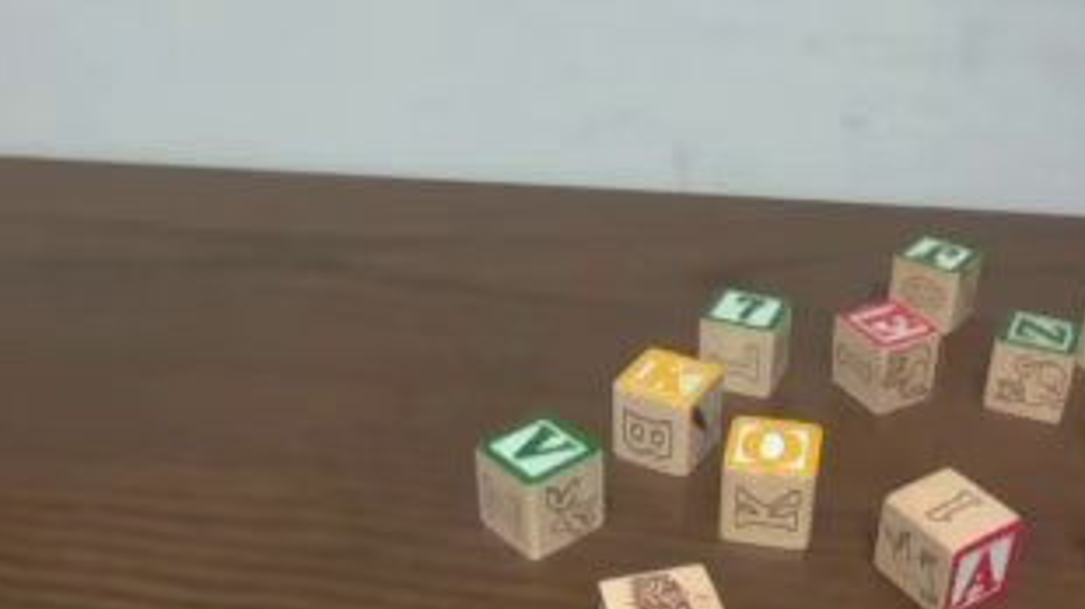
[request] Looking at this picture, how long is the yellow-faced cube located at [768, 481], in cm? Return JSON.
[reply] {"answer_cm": 4.1}
